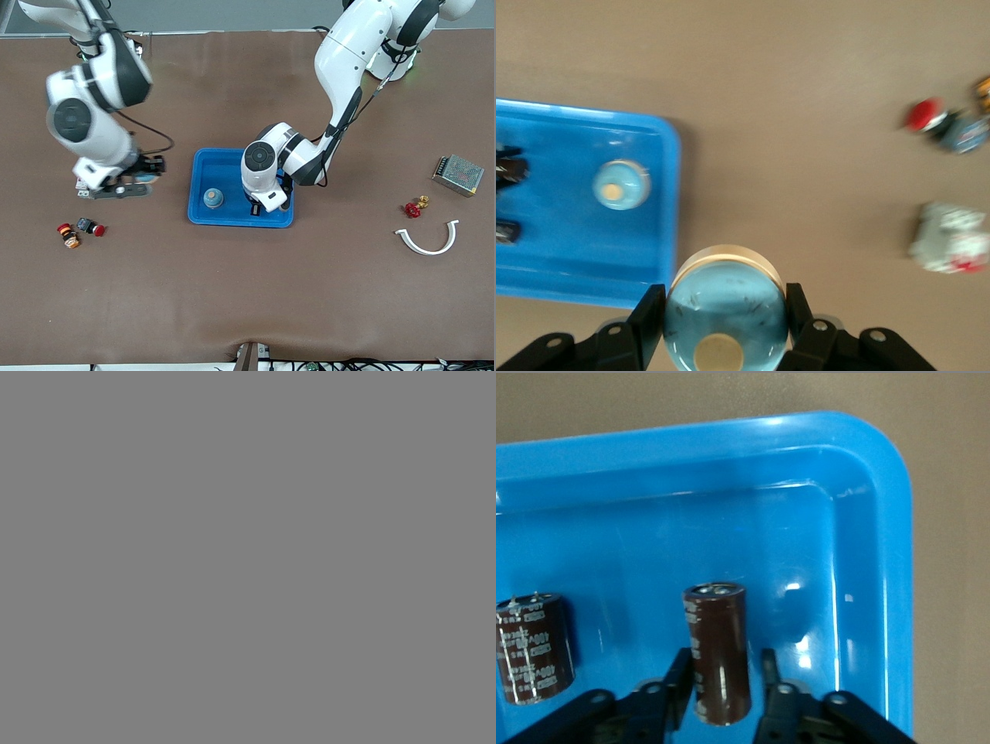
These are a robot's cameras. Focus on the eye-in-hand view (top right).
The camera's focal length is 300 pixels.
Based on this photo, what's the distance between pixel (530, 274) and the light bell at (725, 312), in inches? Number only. 16.9
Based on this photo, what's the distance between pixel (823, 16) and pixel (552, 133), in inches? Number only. 14.3
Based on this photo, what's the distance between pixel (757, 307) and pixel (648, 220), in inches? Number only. 12.2
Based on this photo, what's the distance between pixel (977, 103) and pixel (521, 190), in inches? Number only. 23.4
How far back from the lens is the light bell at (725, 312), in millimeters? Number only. 128
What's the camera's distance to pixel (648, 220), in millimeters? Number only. 407
